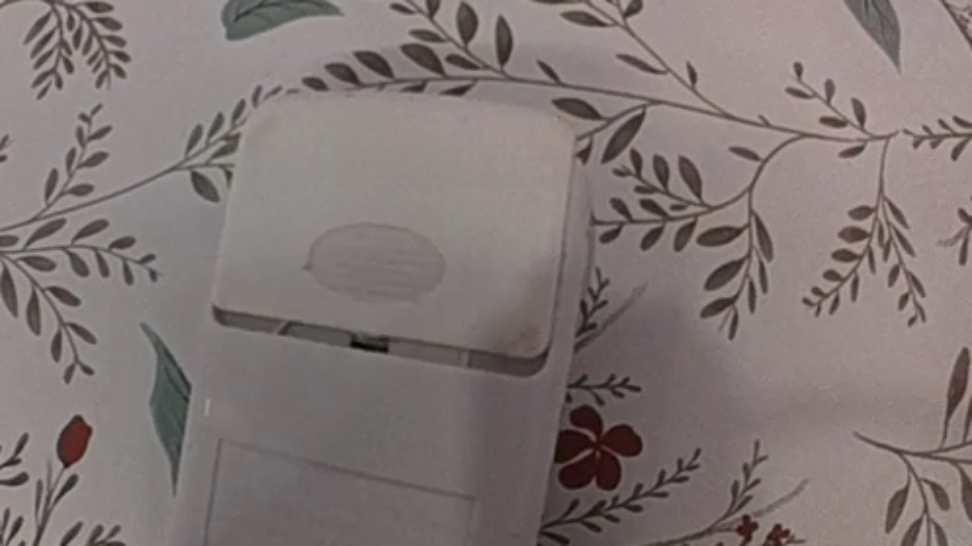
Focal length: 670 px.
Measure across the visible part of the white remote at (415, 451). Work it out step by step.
Physical span ≈ 5.1 cm
Endpoints: (190, 413), (549, 475)
Span in pixels = √((549 - 190)² + (475 - 413)²) = 364 px
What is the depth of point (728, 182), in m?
0.105
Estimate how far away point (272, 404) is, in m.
0.090
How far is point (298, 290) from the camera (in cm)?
9.0
